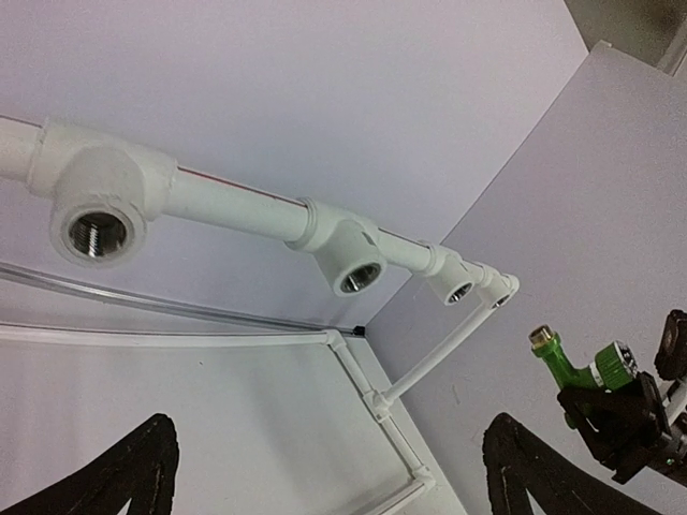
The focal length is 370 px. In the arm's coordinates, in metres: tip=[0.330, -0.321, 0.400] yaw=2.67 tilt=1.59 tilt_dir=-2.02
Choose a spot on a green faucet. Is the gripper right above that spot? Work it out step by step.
Green faucet: pixel (567, 362)
Spot straight below the gripper: below the image
Gap right in the image ≈ 0.220 m
Gap up in the image ≈ 0.134 m
Image right, in the arm's axes = (cos(yaw), sin(yaw)) = (cos(2.67), sin(2.67)) = (-0.891, 0.454)
Image up, in the arm's axes = (-sin(yaw), cos(yaw)) = (-0.454, -0.891)
Move = gap right · image right + gap up · image up = 0.220 · (-0.891, 0.454) + 0.134 · (-0.454, -0.891) = (-0.257, -0.020) m
Target = tip + move = (0.330, -0.321) + (-0.257, -0.020) = (0.073, -0.341) m
Length of the move = √((-0.257)² + (-0.020)²) = 0.258 m
Lined up (within 0.02 m)? 0.258 ≥ 0.02, so no
